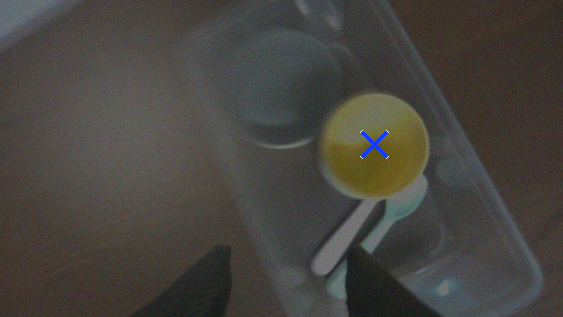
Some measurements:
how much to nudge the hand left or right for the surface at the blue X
It comes to 8 cm to the right.

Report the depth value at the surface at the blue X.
It's about 26 cm away.

